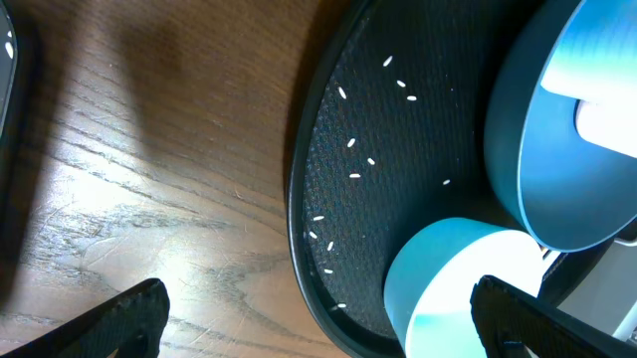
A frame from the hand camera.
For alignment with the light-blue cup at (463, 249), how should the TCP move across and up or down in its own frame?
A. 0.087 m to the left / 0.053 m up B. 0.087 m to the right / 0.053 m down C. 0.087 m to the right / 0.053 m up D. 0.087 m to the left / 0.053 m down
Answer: B.
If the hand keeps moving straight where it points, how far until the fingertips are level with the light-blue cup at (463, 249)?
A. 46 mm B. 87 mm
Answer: B.
